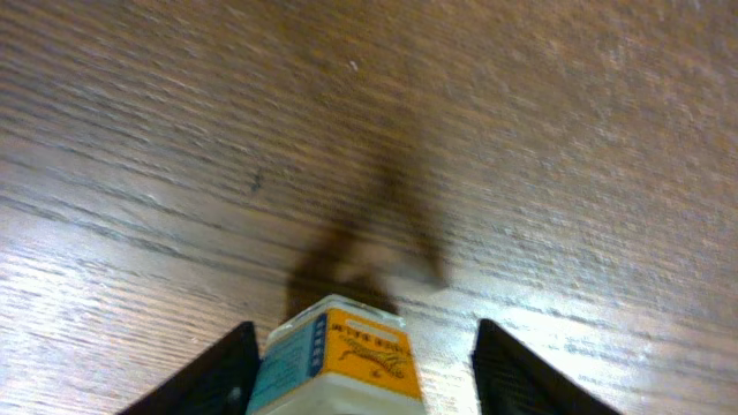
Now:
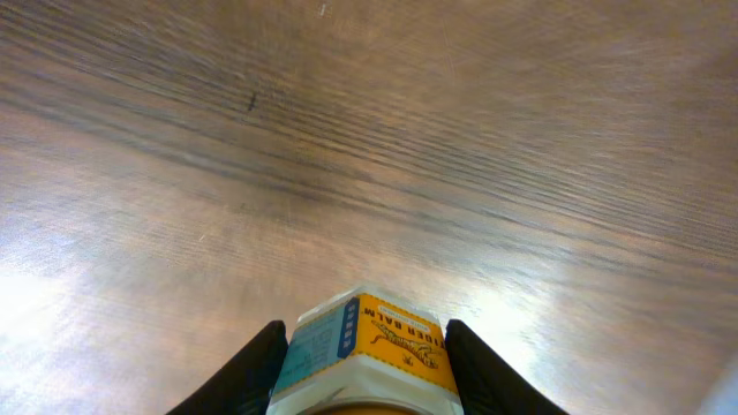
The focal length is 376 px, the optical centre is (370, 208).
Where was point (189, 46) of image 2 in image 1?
[175, 111]
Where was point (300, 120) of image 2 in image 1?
[319, 203]
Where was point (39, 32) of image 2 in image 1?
out of view
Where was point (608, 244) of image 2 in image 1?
[697, 348]
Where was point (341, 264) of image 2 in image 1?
hidden
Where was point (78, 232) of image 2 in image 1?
[36, 332]
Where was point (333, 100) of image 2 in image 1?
[363, 179]
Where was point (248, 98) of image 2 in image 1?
[252, 176]
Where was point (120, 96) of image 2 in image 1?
[85, 172]
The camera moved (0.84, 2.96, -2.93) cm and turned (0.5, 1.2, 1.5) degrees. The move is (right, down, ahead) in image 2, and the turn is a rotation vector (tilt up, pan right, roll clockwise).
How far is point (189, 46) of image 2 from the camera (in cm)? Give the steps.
Same point in image 1: (175, 111)
Lens distortion: small
With the camera's turn undone = (175, 111) rotated by (-0.5, -1.2, -1.5) degrees = (163, 119)
Shift in y = 119 - 46 = 73 px
Pixels from centre = 119 - 208 = -89 px
Depth = (focal length * move down - pixels from centre * move ahead) / shift = (376 * 2.96 - (-89) * (-2.93)) / 73 = (1112.96 - 260.77) / 73 = 852.19 / 73 = 11.7 cm
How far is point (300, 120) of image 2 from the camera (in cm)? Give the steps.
Same point in image 1: (319, 203)
Lens distortion: small
With the camera's turn undone = (319, 203) rotated by (-0.5, -1.2, -1.5) degrees = (311, 208)
Shift in y = 208 - 120 = 88 px
Pixels from centre = 208 - 208 = 0 px
Depth = (focal length * move down - pixels from centre * move ahead) / shift = (376 * 2.96 - 0 * (-2.93)) / 88 = (1112.96 - 0) / 88 = 1112.96 / 88 = 12.6 cm
